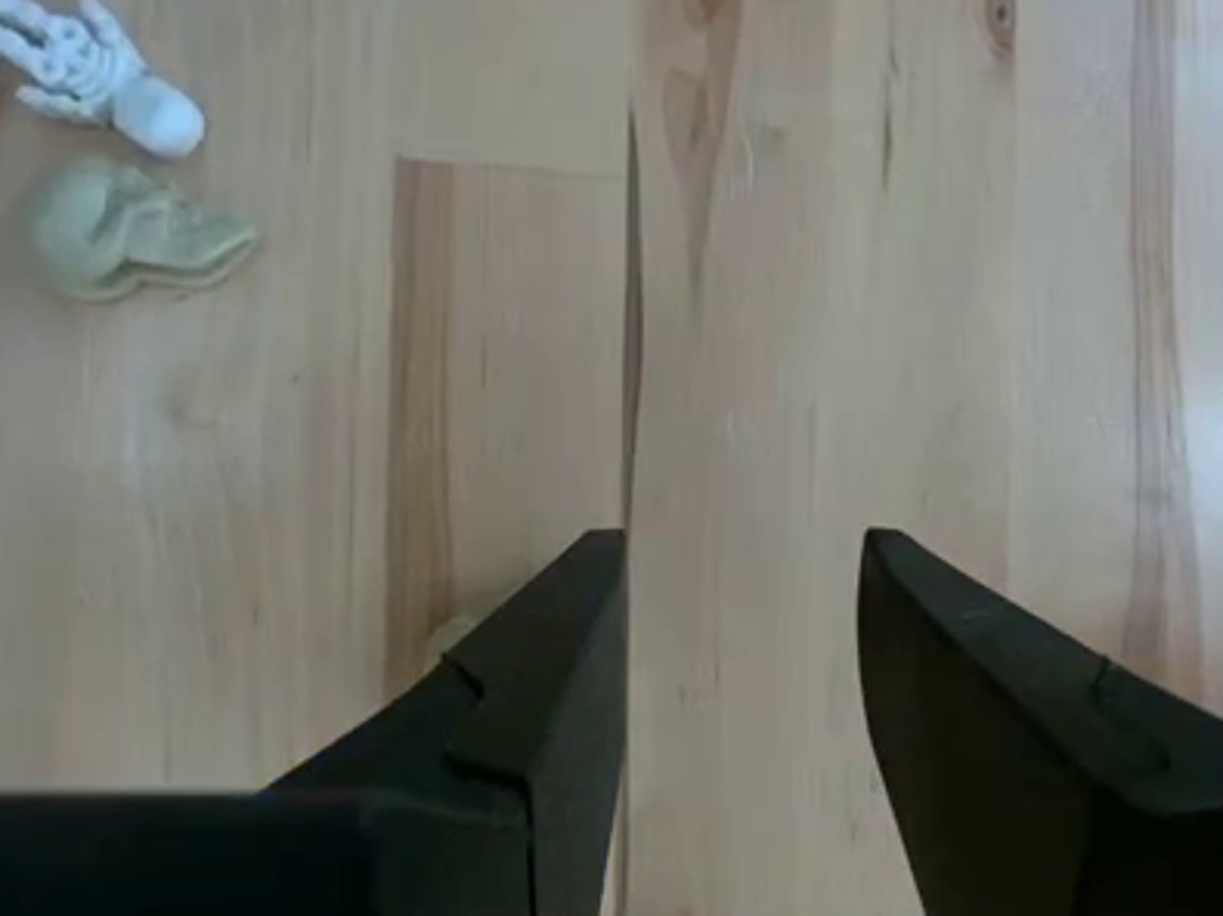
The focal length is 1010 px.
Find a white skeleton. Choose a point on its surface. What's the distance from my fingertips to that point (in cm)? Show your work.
Where the fingertips would meet: pixel (766, 588), depth ≈ 10.9 cm
White skeleton: pixel (94, 85), depth ≈ 15.8 cm
Ahead = object depth − fingertip depth = 15.8 − 10.9 = 4.9 cm
Right of the fingertips ≈ -10.1 cm
Down from the fingertips ≈ -7.1 cm
Straight-line distance = √(ahead² + right² + down²) = √(4.9² + (-10.1)² + (-7.1)²) = 13.3 cm
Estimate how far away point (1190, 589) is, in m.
0.234
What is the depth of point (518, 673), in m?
0.073
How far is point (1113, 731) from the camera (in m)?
0.065
